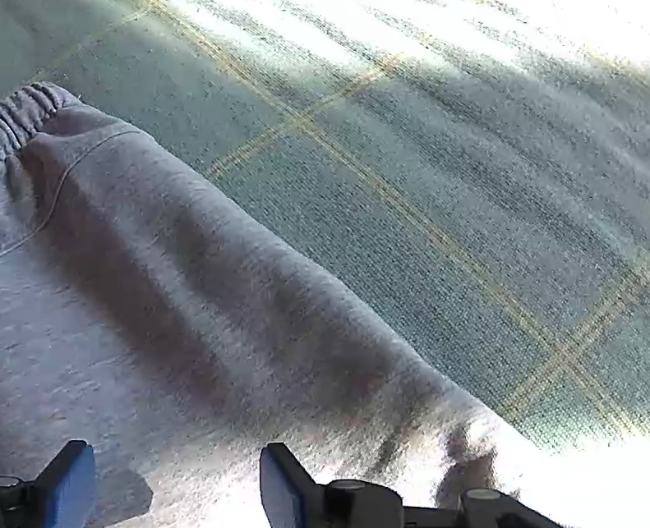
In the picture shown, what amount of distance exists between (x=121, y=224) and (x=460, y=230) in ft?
0.459

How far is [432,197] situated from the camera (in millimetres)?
252

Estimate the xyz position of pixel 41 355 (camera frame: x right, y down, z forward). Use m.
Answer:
(-0.117, 0.038, 0.234)

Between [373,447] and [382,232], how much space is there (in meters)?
0.088

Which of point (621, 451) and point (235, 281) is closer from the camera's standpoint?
point (621, 451)

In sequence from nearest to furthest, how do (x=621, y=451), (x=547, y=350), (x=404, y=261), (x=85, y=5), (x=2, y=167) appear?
(x=621, y=451) < (x=547, y=350) < (x=404, y=261) < (x=2, y=167) < (x=85, y=5)

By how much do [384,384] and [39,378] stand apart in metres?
0.139

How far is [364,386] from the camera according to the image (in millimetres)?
204

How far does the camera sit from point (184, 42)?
33.4cm

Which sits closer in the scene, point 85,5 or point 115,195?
point 115,195

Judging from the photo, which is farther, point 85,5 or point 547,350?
point 85,5

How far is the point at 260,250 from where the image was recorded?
0.229m

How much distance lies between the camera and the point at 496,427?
0.183 m

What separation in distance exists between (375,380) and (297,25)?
21.6 cm

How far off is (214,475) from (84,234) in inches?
4.79

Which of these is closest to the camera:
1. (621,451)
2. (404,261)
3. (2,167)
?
(621,451)

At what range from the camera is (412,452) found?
18.7 centimetres

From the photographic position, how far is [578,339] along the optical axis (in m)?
0.211

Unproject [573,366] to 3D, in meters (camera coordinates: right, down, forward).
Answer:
(0.091, 0.034, 0.206)

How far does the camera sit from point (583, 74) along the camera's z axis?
282 mm

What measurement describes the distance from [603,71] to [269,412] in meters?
0.235

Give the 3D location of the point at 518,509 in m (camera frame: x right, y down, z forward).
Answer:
(0.032, 0.037, 0.087)

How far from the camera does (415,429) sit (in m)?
0.190
